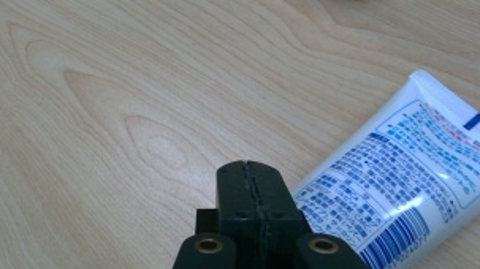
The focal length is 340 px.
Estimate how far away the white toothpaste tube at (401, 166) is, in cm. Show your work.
True span ≈ 4.9 cm
Edge pixels: (363, 126), (459, 227)
Span in the image = √((459 - 363)² + (227 - 126)²) = 139 px
Distance from the camera = focal length × true span / span in the image = 340 × 4.9 / 139 = 12.0 cm
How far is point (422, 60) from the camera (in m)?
0.170
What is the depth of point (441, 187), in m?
0.115
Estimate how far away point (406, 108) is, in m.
0.145
